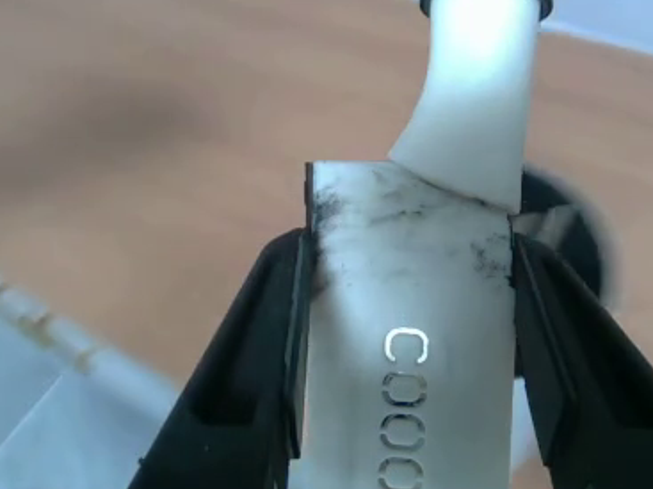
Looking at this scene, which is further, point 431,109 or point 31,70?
point 31,70

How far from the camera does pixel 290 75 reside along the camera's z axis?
78.2 centimetres

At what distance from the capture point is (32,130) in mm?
791

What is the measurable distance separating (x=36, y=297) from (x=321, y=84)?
418 mm

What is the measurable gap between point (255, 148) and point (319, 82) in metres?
0.137

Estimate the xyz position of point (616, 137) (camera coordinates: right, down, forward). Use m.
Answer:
(0.324, -0.119, 0.626)

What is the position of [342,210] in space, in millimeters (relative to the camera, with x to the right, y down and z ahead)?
(5, -9, 155)

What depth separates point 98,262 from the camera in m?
0.626

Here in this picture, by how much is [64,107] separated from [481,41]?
2.543 feet

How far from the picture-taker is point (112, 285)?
1.980ft

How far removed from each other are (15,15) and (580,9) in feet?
2.873

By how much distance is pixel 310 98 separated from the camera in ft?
2.441

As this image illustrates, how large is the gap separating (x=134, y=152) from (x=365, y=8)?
1.248 ft

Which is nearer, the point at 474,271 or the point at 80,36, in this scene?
the point at 474,271

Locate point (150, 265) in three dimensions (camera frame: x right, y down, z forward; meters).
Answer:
(-0.180, 0.023, 0.611)

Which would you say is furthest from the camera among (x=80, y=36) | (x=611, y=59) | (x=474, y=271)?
(x=80, y=36)

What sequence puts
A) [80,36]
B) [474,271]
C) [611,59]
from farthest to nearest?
[80,36]
[611,59]
[474,271]

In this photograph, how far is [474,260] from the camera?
149 millimetres

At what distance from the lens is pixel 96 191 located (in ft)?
2.285

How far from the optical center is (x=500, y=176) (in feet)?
0.504

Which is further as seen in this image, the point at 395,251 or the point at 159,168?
the point at 159,168

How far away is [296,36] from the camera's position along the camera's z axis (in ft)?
2.747

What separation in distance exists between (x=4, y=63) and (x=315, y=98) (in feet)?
1.649
